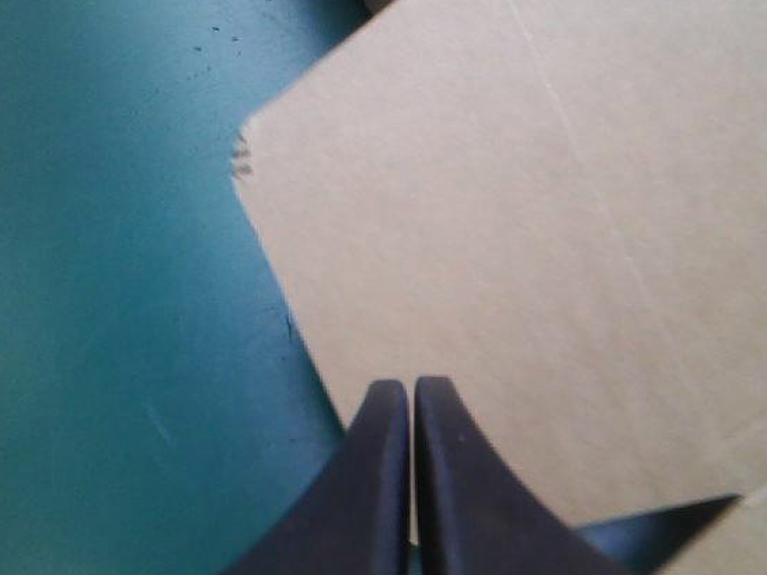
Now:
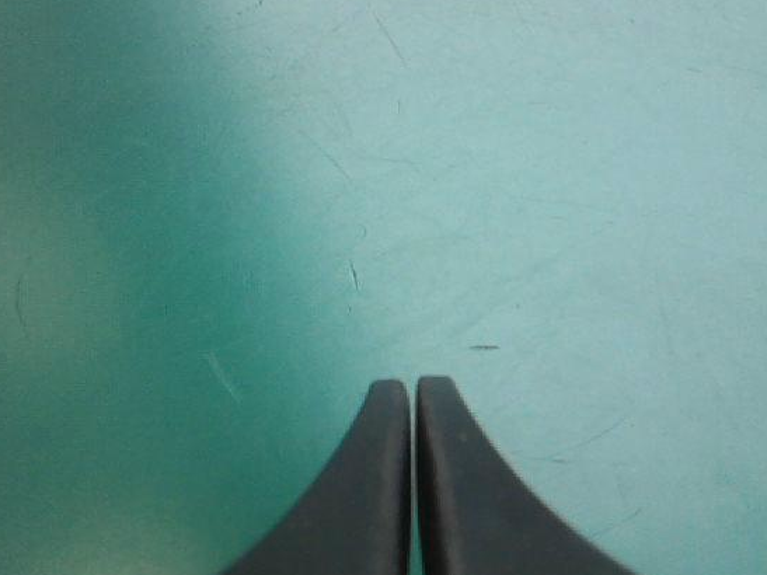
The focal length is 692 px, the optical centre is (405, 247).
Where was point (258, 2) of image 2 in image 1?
[207, 69]
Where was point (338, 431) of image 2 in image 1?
[268, 475]
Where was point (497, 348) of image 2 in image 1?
hidden
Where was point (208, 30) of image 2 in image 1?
[157, 93]
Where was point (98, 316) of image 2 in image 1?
[39, 363]
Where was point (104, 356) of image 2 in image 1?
[43, 403]
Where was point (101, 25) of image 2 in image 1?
[53, 84]
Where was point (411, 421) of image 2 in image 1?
on the gripper
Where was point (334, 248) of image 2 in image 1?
[270, 302]
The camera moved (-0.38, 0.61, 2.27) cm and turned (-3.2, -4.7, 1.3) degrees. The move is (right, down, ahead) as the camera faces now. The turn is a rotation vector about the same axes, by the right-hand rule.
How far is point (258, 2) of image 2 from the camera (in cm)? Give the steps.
Match in image 1: (207, 69)
Lens distortion: small
With the camera's turn undone = (207, 69) rotated by (3.2, 4.7, -1.3) degrees = (260, 35)
Disparity in y = 35 - 2 = 33 px
Pixels from centre = 35 - 247 = -212 px
Depth = (focal length × move down - pixels from centre × move ahead) / disparity = (692 × 0.61 - (-212) × 2.27) / 33 = (422.12 - (-481.24)) / 33 = 903.36 / 33 = 27.4 cm
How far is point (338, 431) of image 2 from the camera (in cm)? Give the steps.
Match in image 1: (268, 475)
Lens distortion: small
With the camera's turn undone = (268, 475) rotated by (3.2, 4.7, -1.3) degrees = (333, 433)
Disparity in x = 333 - 338 = -5 px, too small to triangulate
Depth by eye ≈ 21.8 cm
